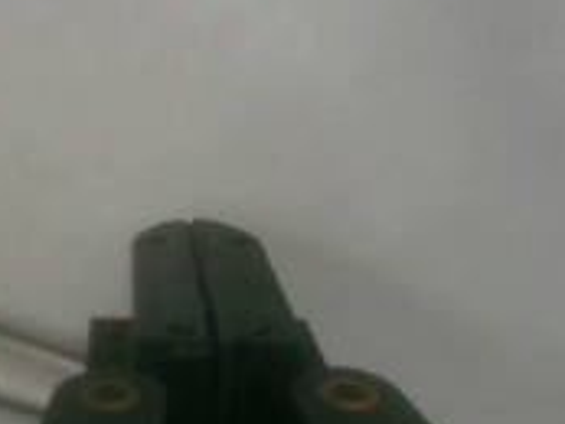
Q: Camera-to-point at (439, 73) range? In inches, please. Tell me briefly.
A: Depth: 4.7 inches.
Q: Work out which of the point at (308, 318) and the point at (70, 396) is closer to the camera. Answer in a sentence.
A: It looks like the point at (70, 396) is nearer.
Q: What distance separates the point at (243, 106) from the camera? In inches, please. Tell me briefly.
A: Maybe 4.6 inches.
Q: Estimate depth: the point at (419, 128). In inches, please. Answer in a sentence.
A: I'd estimate 4.6 inches.
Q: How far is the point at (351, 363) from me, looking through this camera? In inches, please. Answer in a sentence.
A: The depth is 4.3 inches.
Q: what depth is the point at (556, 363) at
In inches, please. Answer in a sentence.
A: It's 4.4 inches away.
